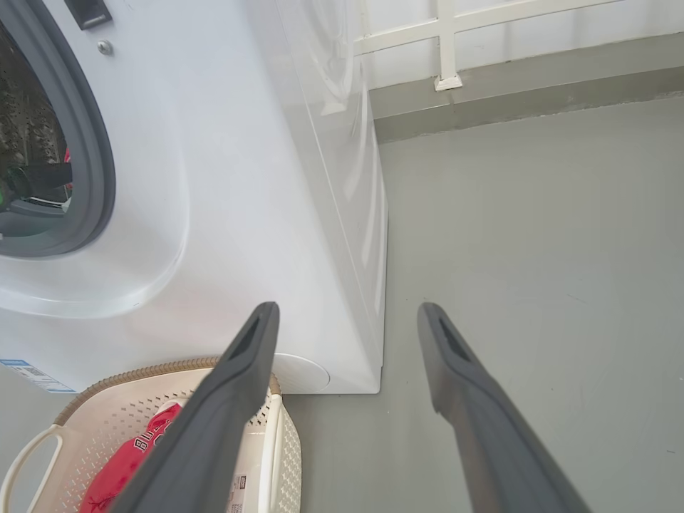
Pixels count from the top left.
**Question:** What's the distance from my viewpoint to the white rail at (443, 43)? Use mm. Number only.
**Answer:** 836

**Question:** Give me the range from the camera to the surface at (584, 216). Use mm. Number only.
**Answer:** 584

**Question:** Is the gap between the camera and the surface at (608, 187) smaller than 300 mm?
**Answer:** no

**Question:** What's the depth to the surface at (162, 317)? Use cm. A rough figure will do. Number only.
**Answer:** 35

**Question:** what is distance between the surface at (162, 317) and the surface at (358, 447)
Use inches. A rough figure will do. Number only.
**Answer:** 10

